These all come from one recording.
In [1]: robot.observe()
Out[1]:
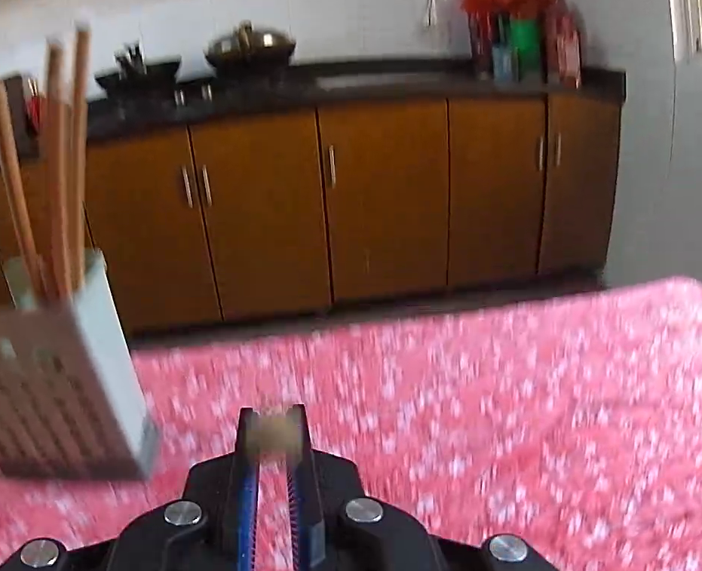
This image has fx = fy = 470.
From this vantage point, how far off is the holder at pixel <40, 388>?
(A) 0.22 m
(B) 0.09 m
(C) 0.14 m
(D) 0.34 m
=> A
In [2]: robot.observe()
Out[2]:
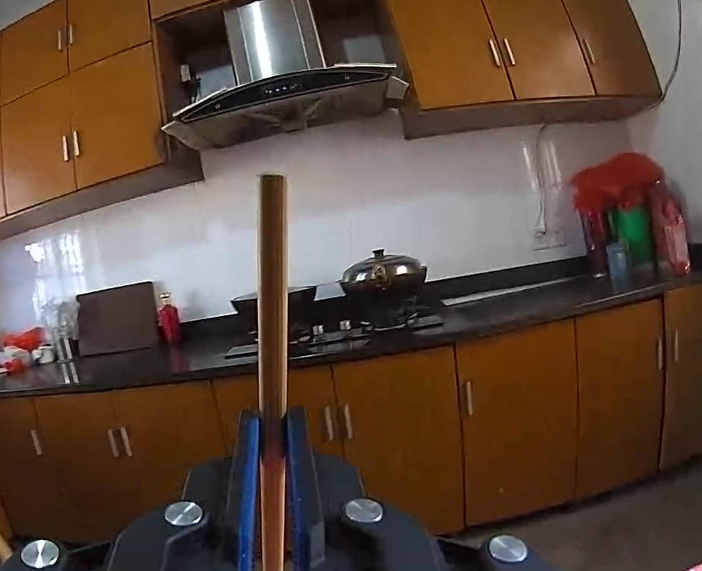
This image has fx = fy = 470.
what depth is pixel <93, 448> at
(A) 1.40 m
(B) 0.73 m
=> A
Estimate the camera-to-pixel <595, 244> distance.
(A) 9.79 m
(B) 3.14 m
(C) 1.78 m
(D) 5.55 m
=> C
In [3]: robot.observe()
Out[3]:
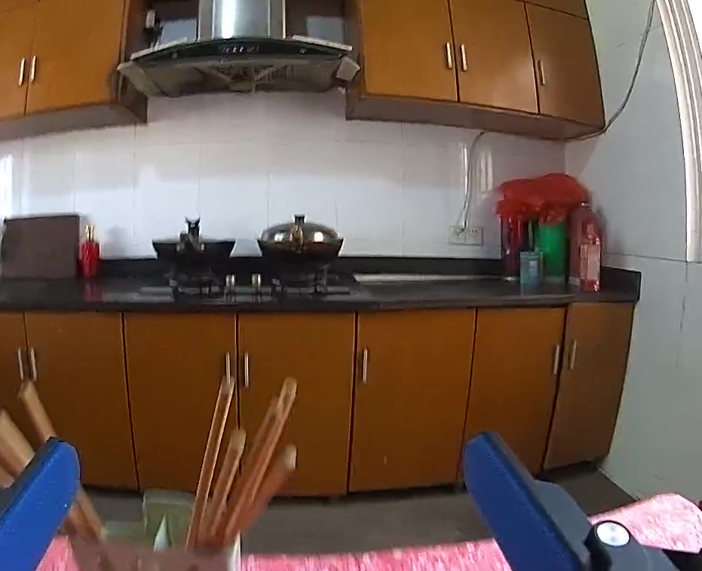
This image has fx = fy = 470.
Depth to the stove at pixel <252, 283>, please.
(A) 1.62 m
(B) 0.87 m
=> A
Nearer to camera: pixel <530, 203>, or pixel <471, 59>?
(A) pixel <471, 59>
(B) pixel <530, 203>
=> A
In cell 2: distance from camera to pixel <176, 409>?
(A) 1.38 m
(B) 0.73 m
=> A
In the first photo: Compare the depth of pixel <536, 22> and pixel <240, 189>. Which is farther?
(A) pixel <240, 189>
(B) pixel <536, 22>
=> B
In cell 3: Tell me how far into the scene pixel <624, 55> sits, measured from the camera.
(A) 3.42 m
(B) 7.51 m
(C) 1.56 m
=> C
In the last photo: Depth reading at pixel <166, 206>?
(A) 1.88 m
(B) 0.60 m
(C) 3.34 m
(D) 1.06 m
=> A
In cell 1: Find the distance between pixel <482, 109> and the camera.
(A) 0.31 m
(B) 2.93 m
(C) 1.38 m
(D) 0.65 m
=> C
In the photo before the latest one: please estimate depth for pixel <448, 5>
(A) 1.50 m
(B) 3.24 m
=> A
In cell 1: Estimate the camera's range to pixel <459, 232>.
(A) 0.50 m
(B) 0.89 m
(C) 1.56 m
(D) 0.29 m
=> C
